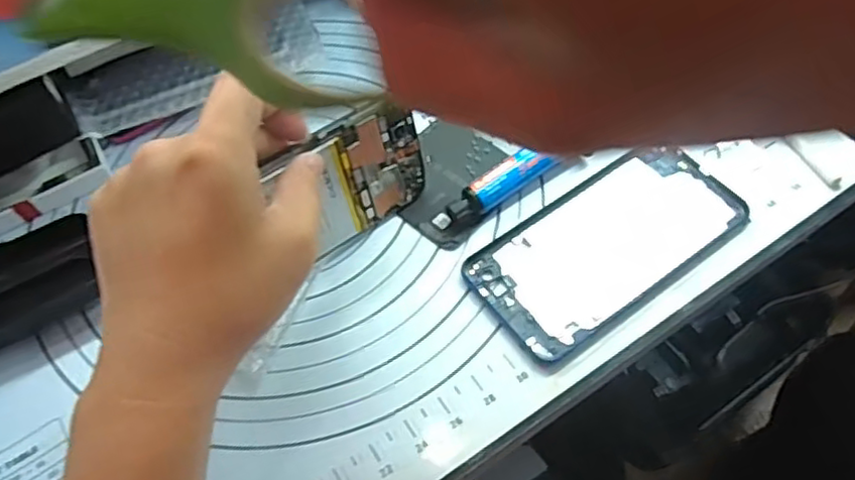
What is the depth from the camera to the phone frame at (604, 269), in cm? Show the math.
Opposite edges: (505, 327), (713, 176)
Actual size parallel to the image plane ≈ 14.1 cm
Size in pixels = √((713 - 505)² + (327 - 176)²) = 257 px
Focal length ≈ 660 px
Depth = focal length · actual size / size in pixels = 660 · 14.1 / 257 = 36.2 cm
